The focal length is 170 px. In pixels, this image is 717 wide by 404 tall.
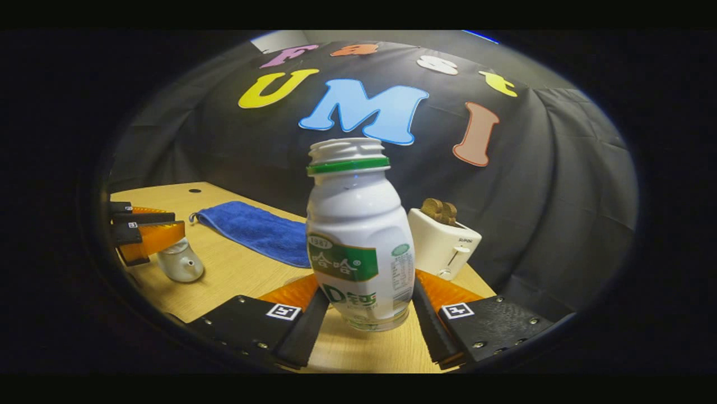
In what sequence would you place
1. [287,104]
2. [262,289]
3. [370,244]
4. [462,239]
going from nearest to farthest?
[370,244]
[262,289]
[462,239]
[287,104]

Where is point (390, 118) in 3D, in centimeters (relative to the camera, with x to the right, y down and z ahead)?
(9.2, -31.6, 40.4)

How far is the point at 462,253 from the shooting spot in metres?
0.288

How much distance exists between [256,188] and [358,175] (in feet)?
1.925

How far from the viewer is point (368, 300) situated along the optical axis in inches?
3.43

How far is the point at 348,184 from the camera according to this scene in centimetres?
7.5

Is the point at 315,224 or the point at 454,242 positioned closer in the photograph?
the point at 315,224

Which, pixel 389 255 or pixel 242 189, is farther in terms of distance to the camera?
pixel 242 189

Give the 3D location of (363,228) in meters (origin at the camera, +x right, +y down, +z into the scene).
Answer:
(0.002, 0.006, 0.073)

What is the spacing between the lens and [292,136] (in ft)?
1.455

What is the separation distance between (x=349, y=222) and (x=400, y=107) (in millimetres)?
495

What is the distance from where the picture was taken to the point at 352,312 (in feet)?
0.322

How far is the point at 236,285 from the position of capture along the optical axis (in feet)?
0.514

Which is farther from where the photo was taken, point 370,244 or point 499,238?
point 499,238

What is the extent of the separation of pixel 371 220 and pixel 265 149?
1.871 feet

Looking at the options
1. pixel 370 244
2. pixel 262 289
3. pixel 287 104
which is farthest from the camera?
pixel 287 104

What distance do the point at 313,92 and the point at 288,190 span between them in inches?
15.24

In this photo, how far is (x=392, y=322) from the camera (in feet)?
0.352

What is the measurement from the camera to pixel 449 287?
0.319 ft

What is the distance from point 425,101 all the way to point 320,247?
0.556 m

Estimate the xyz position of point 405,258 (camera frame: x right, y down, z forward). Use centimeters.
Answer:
(2.5, 2.6, 8.7)

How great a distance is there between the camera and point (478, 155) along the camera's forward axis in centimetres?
40.7

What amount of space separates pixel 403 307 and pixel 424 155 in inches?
18.17
